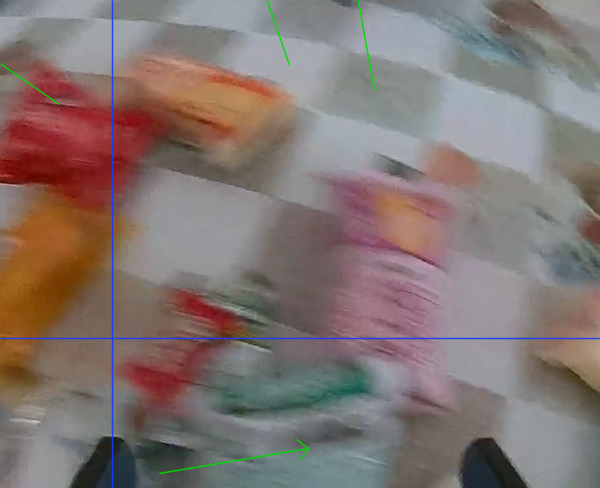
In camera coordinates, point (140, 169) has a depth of 25.5 cm.
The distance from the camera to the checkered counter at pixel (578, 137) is 26.5 cm.
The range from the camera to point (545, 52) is 30.4 cm.
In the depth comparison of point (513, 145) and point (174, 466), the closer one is point (174, 466).
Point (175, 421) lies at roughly 16.4 cm from the camera.
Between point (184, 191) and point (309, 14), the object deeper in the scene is point (309, 14).
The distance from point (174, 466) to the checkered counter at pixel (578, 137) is 28.5 cm.
